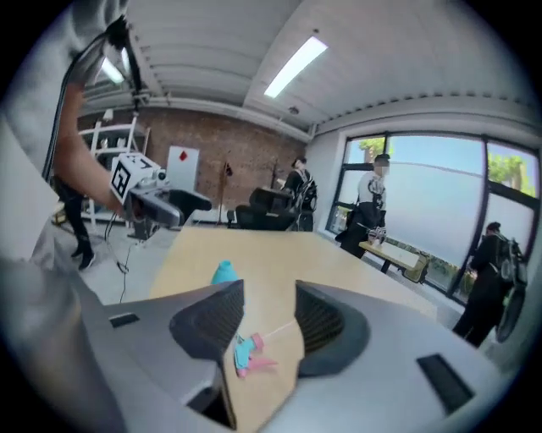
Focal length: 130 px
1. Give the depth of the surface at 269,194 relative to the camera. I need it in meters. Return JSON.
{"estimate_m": 0.88}
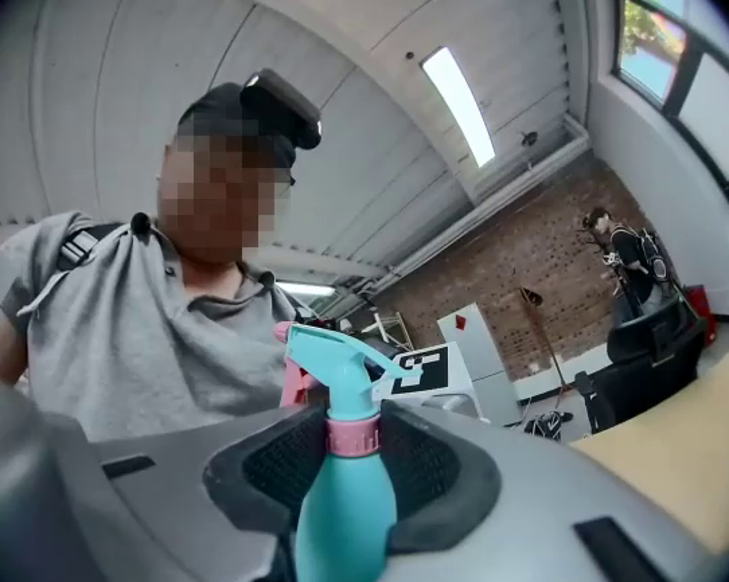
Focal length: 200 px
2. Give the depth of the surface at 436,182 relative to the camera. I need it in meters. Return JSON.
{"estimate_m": 2.26}
